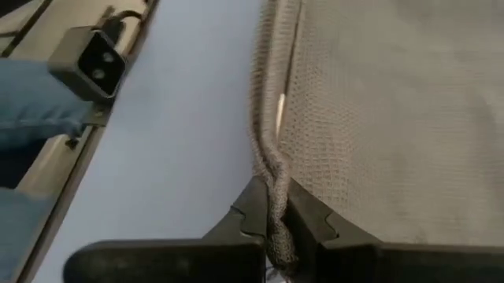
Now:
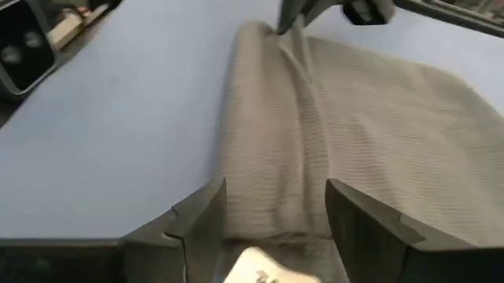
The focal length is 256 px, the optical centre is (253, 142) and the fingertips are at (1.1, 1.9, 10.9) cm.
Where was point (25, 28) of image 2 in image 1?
[102, 51]
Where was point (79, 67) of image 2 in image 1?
[143, 66]
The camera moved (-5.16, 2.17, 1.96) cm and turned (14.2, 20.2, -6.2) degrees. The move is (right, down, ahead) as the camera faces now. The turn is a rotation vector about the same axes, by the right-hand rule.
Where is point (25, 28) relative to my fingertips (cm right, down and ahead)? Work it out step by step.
Match in image 1: (102, 51)
Lens distortion: small
Corrected for the turn = (102, 51) rotated by (-14.2, -20.2, 6.2) degrees = (-27, 76)
Disparity in x = -27 - 25 = -52 px
Pixels from centre = -27 - 253 = -280 px
Depth = (focal length * move right - pixels from centre * move ahead) / disparity = (256 * (-5.16) - (-280) * 1.96) / (-52) = (-1320.96 - (-548.8)) / (-52) = -772.16 / (-52) = 14.8 cm
Right of the camera: about -13.3 cm
Down from the camera: about -6.7 cm
From the fingertips = (right, down, depth) - fingertips = (-13.3, -6.7, 14.8) - (1.1, 1.9, 10.9) = (-14.4, -8.6, 3.9) cm
Is that point where the fingertips would close? no
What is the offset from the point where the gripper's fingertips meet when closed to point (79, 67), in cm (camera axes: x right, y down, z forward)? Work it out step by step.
Match in image 1: (143, 66)
Lens distortion: small
Corrected for the turn = (143, 66) rotated by (-14.2, -20.2, 6.2) degrees = (30, 103)
Disparity in x = 30 - 79 = -49 px
Pixels from centre = 30 - 253 = -223 px
Depth = (focal length * move right - pixels from centre * move ahead) / disparity = (256 * (-5.16) - (-223) * 1.96) / (-49) = (-1320.96 - (-437.08)) / (-49) = -883.88 / (-49) = 18.0 cm
Right of the camera = (x - centre x) * depth / focal length = (79 - 253) * 18.0 / 256 = -12.2 cm
Down from the camera = (y - centre y) * depth / focal length = (67 - 142) * 18.0 / 256 = -5.3 cm
From the fingertips = (right, down, depth) - fingertips = (-12.2, -5.3, 18.0) - (1.1, 1.9, 10.9) = (-13.3, -7.2, 7.1) cm
Is that point where the fingertips would close? no
